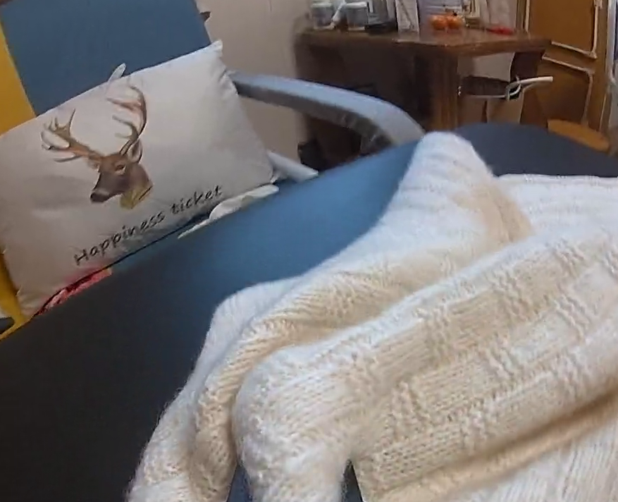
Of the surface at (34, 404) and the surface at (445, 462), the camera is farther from the surface at (34, 404).
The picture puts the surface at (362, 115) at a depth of 596 mm.
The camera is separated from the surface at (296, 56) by 1242 mm.
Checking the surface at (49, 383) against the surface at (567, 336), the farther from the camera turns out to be the surface at (49, 383).
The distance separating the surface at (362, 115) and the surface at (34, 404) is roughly 529 mm.
